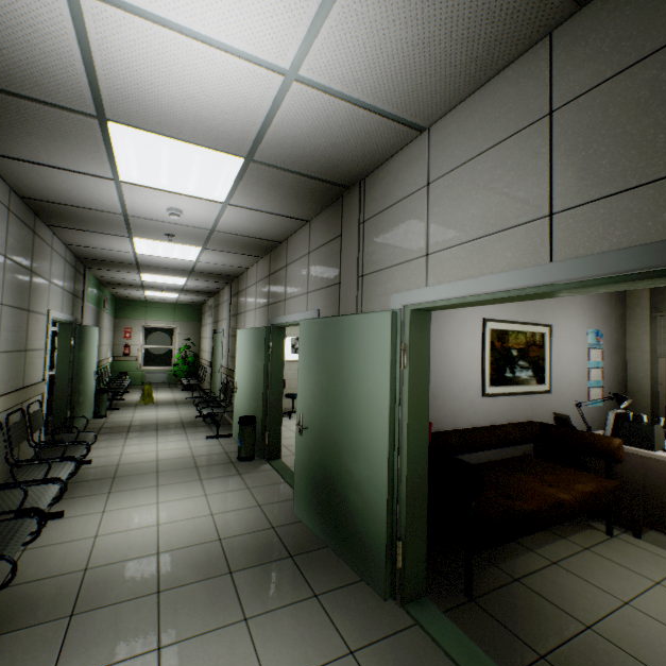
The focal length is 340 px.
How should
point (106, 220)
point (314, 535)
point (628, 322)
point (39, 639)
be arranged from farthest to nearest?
point (628, 322) > point (106, 220) > point (314, 535) > point (39, 639)

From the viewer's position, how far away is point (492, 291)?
180 cm

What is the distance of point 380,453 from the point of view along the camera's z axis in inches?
97.3

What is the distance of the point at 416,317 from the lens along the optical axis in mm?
2450

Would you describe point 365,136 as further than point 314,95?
Yes

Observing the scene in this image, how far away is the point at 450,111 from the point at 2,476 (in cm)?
544

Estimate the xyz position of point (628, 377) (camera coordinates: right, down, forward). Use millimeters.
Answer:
(4632, 700, 5357)

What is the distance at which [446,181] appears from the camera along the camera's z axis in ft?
7.13

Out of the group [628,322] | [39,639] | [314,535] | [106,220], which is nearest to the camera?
[39,639]

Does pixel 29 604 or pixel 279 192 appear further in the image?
pixel 279 192

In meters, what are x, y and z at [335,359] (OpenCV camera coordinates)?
(0.02, 0.24, 3.03)

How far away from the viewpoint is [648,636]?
218 cm

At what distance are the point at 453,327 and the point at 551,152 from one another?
2242 millimetres

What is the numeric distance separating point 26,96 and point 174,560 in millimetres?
3477

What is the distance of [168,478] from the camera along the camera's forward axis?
14.5ft

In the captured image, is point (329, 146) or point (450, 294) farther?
point (329, 146)

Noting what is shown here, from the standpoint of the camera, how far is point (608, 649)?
2077 millimetres

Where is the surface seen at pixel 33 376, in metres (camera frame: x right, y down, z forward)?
(-3.90, 0.57, 4.41)

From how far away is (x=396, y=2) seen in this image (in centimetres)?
148

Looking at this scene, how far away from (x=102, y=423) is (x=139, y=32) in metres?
7.63

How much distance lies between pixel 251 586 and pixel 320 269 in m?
2.94

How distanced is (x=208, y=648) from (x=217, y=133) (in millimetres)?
3313

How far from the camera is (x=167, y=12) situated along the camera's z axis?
5.09 feet
